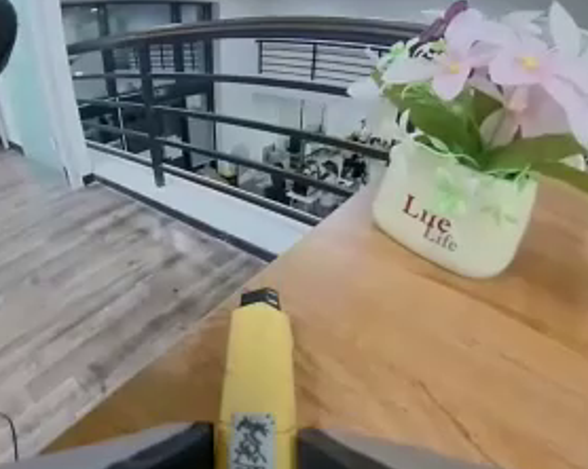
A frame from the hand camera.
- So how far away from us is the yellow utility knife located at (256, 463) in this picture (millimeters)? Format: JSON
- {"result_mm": 90}
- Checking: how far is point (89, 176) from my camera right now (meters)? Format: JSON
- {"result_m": 1.994}
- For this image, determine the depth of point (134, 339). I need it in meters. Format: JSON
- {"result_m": 1.008}
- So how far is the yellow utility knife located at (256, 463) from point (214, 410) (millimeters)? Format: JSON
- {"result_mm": 50}
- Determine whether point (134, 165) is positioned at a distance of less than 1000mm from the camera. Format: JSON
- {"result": false}
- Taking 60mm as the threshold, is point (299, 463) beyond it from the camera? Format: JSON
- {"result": true}
